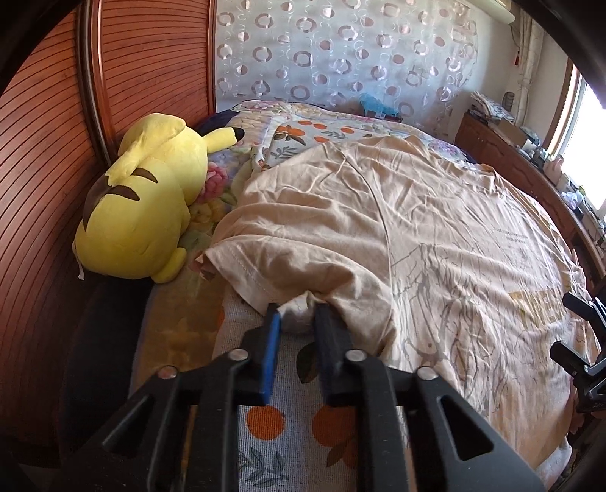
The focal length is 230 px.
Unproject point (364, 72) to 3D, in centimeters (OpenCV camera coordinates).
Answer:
(54.5, -148.4, 141.8)

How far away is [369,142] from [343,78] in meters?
1.77

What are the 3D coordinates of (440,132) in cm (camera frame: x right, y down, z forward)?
(134.1, -114.7, 167.2)

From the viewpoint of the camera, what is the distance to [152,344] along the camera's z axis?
32.4 cm

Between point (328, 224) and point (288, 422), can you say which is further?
point (328, 224)

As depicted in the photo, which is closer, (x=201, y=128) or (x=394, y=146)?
(x=394, y=146)

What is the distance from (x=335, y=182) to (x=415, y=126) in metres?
2.10

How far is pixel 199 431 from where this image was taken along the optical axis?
0.04 metres

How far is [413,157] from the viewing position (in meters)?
0.27

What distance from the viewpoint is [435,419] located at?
44mm

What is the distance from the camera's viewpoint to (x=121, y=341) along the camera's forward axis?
31.2 cm

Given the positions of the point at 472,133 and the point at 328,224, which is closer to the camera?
the point at 328,224

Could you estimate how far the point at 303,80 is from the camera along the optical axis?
151.4 centimetres

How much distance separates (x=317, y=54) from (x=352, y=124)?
970 mm

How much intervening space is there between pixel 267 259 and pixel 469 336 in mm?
149

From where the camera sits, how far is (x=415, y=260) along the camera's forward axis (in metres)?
0.17

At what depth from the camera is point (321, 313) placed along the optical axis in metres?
0.11

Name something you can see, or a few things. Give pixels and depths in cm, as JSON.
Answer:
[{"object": "yellow plush toy", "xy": [144, 204], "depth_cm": 31.0}]
